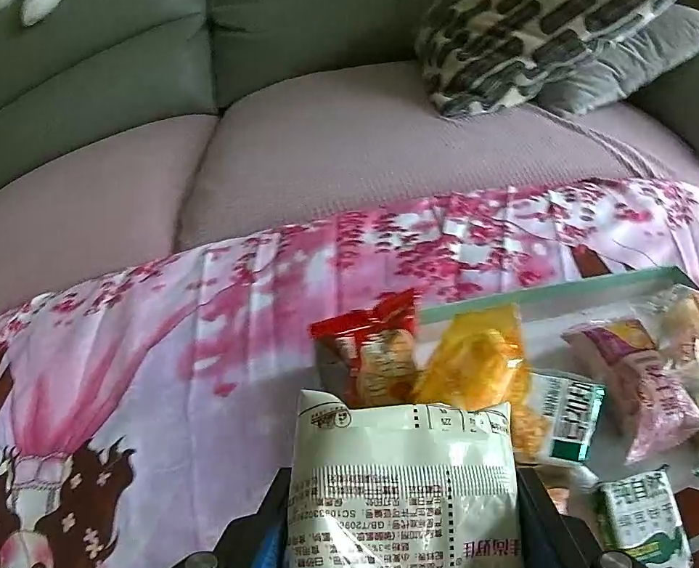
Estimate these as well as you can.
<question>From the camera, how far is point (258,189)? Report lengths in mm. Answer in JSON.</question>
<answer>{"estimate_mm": 511}</answer>
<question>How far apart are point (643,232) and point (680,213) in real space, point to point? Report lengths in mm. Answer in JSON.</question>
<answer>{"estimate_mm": 81}</answer>
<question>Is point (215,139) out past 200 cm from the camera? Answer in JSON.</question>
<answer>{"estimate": false}</answer>
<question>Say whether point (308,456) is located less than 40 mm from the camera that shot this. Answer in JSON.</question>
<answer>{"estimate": false}</answer>
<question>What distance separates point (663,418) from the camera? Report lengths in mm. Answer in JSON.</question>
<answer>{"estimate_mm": 193}</answer>
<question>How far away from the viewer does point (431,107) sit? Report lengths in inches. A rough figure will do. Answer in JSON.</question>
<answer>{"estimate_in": 23}</answer>
